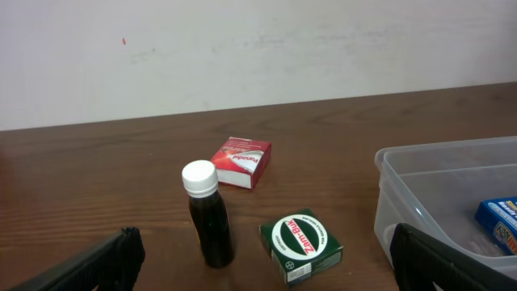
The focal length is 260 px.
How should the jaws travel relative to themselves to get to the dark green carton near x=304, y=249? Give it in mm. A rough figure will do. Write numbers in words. Forty-two millimetres right, one hundred twenty-seven millimetres down and one hundred eleven millimetres forward
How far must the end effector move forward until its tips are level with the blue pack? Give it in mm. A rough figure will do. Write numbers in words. One hundred thirty-five millimetres
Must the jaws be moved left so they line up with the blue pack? No
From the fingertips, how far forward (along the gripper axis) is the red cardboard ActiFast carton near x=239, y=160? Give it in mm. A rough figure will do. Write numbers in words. Two hundred fifty-four millimetres
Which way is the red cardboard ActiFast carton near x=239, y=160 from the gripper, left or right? Left
